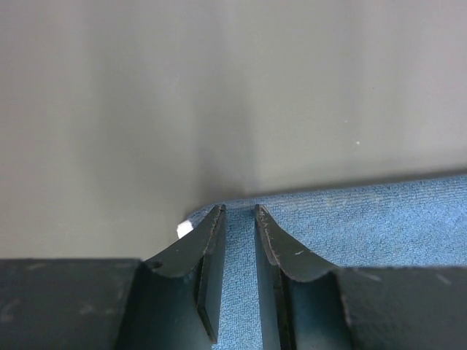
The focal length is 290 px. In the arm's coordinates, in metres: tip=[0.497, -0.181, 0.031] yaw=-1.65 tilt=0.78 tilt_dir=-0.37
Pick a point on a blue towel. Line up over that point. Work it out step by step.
Blue towel: at (407, 222)
Where the gripper would land: (236, 210)
Offset right in the image ~ 0.107 m
Offset up in the image ~ -0.015 m
Image right, in the arm's axes = (cos(yaw), sin(yaw)) = (cos(-1.65), sin(-1.65)) = (-0.079, -0.997)
Image up, in the arm's axes = (-sin(yaw), cos(yaw)) = (0.997, -0.079)
Move = offset right * image right + offset up * image up = 0.107 * (-0.079, -0.997) + (-0.015) * (0.997, -0.079) = (-0.023, -0.105) m
Goal = tip + move = (0.497, -0.181) + (-0.023, -0.105) = (0.474, -0.286) m
Length of the move = sqrt((-0.023)**2 + (-0.105)**2) = 0.107 m
Lined up to begin with (within 0.02 m)? 0.107 >= 0.02, so no
